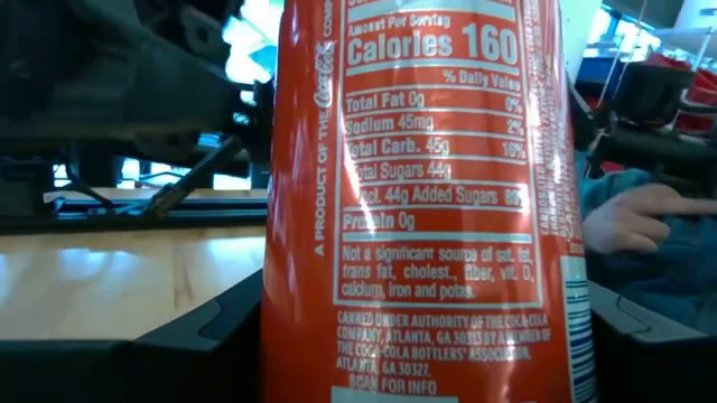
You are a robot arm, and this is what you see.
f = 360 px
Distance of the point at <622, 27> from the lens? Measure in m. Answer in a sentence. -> The camera is separated from the point at <622, 27> by 2.605 meters.
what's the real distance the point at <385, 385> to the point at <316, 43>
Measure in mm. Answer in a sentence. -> The point at <385, 385> and the point at <316, 43> sit about 61 millimeters from each other.
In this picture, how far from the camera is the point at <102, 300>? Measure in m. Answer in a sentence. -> The point at <102, 300> is at a depth of 0.354 meters.
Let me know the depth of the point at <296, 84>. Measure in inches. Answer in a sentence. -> The estimated depth of the point at <296, 84> from the camera is 2.8 inches.
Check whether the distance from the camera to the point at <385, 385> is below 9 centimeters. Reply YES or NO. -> YES
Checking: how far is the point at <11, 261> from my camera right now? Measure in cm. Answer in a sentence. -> The distance from the camera to the point at <11, 261> is 38.6 centimeters.
